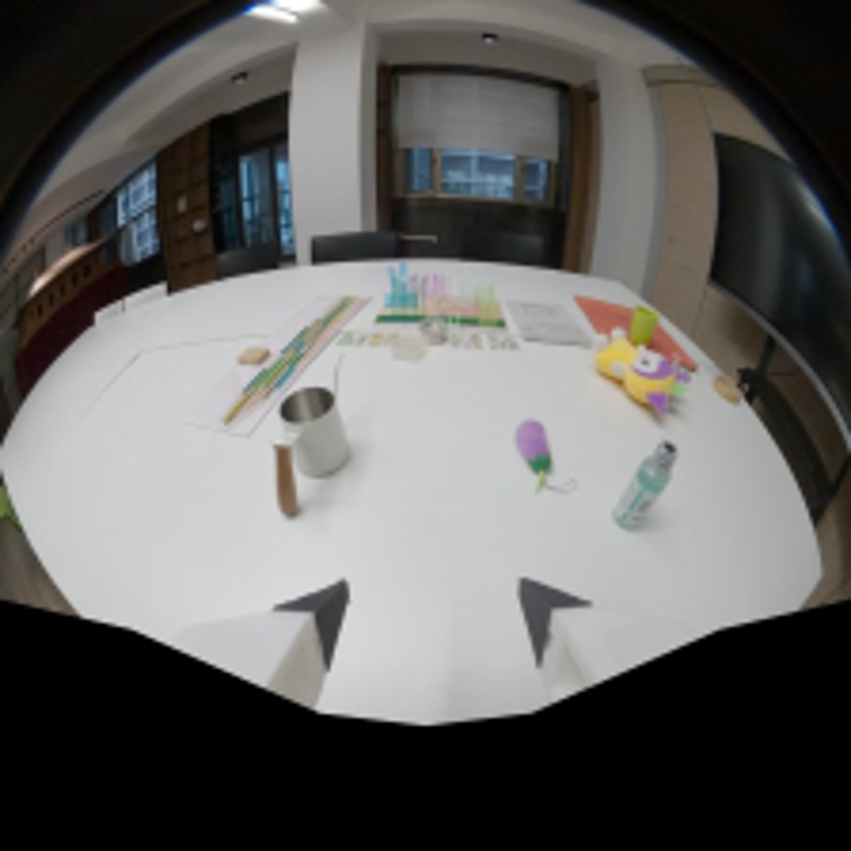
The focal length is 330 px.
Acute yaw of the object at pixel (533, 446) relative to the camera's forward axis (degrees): 15
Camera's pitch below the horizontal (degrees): 41
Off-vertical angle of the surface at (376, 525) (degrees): 90
